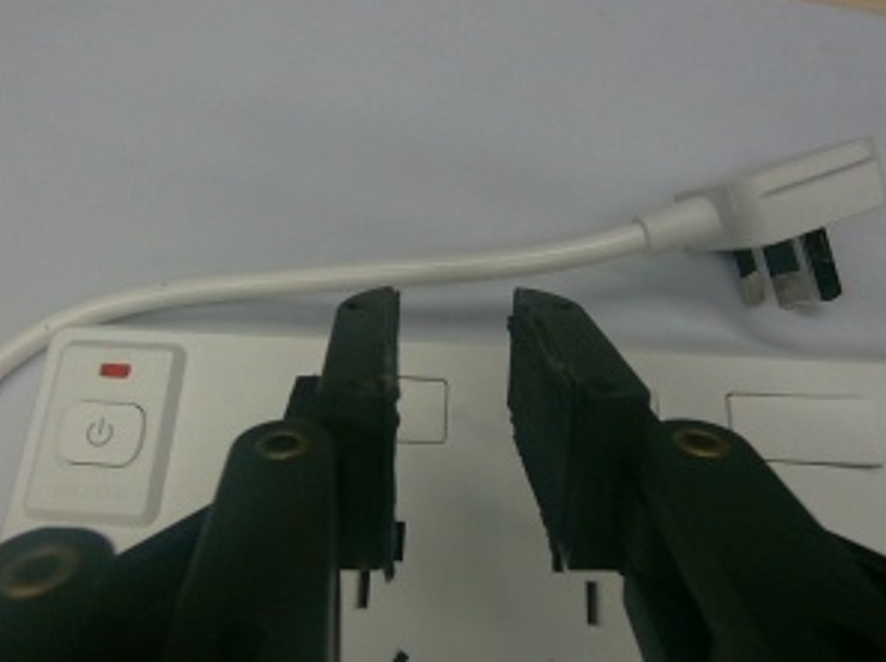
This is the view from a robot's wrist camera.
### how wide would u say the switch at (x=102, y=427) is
1.3 cm

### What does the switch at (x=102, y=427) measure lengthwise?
1.8 cm

